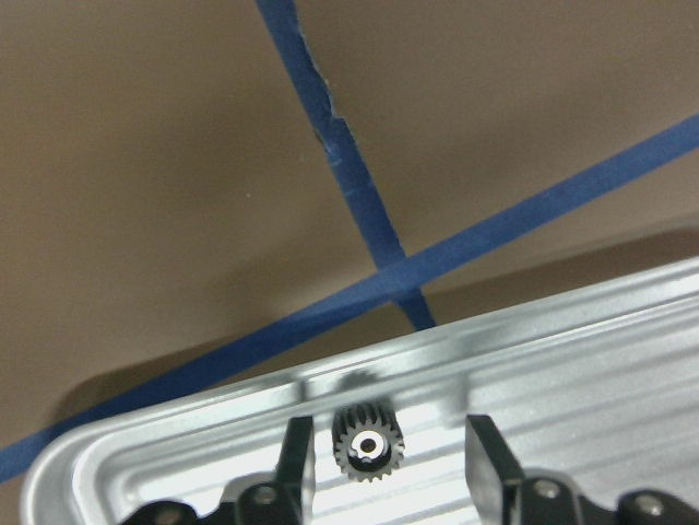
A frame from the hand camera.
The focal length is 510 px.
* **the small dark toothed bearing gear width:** 0.021 meters
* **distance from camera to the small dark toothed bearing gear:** 0.153 meters
